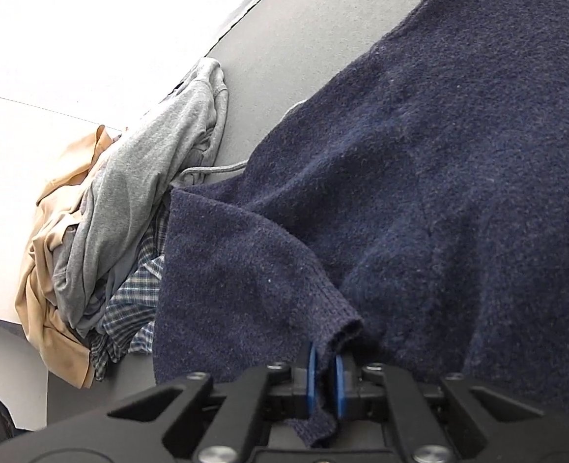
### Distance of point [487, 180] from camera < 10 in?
Yes.

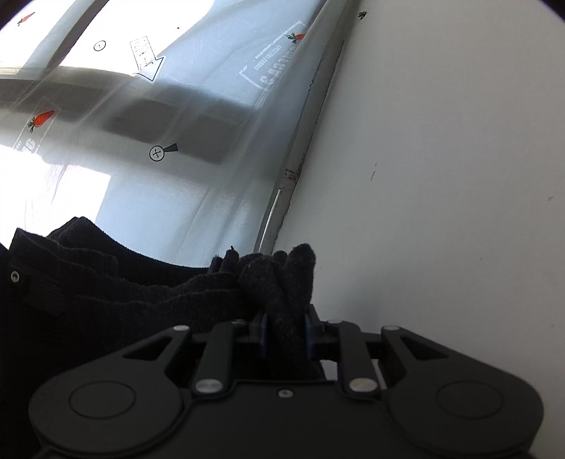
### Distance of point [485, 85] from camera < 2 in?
No.

